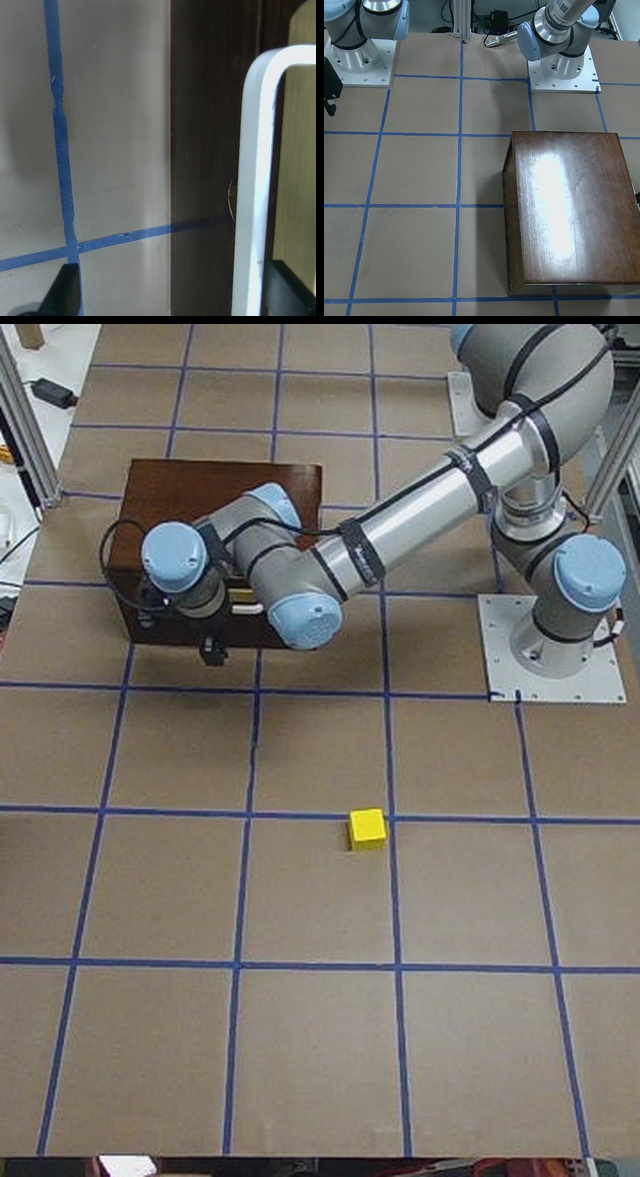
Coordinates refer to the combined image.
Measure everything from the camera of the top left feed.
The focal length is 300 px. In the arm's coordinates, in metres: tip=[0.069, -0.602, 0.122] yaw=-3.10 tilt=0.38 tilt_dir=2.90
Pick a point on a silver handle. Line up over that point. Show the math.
Silver handle: at (256, 184)
Going straight down, the gripper lands at: (110, 196)
Error right in the picture ≈ 0.037 m
Error up in the picture ≈ 0.047 m
Picture right, in the arm's axes = (cos(yaw), sin(yaw)) = (cos(-3.10), sin(-3.10)) = (-0.999, -0.042)
Picture up, in the arm's axes = (-sin(yaw), cos(yaw)) = (0.042, -0.999)
Move = error right × picture right + error up × picture up = 0.037 × (-0.999, -0.042) + 0.047 × (0.042, -0.999) = (-0.035, -0.049) m
New position = tip + move = (0.069, -0.602) + (-0.035, -0.049) = (0.034, -0.651) m
Length of the move = √((-0.035)² + (-0.049)²) = 0.060 m
Lined up already (within 0.02 m)? 0.060 ≥ 0.02, so no
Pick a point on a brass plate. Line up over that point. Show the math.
Brass plate: at (309, 131)
Going straight down, the gripper lands at: (110, 196)
Error right in the picture ≈ 0.053 m
Error up in the picture ≈ 0.073 m
Picture right, in the arm's axes = (cos(yaw), sin(yaw)) = (cos(-3.10), sin(-3.10)) = (-0.999, -0.042)
Picture up, in the arm's axes = (-sin(yaw), cos(yaw)) = (0.042, -0.999)
Move = error right × picture right + error up × picture up = 0.053 × (-0.999, -0.042) + 0.073 × (0.042, -0.999) = (-0.050, -0.075) m
New position = tip + move = (0.069, -0.602) + (-0.050, -0.075) = (0.019, -0.677) m
Length of the move = √((-0.050)² + (-0.075)²) = 0.090 m
Lined up already (within 0.02 m)? 0.090 ≥ 0.02, so no
